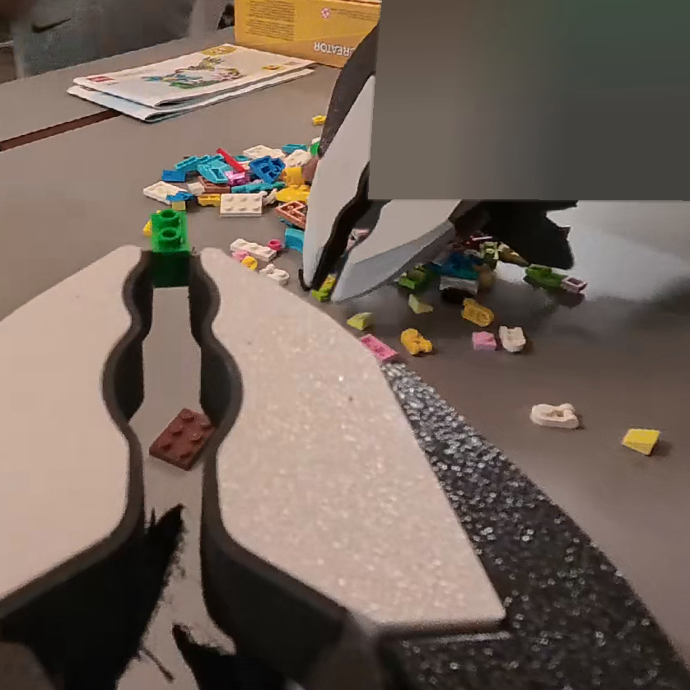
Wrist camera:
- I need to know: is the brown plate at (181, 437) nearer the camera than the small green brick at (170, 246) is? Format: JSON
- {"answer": false}
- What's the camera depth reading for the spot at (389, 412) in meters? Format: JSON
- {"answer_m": 0.093}
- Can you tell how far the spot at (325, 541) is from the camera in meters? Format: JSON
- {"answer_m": 0.074}
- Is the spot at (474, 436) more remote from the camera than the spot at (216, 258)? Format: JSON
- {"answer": false}
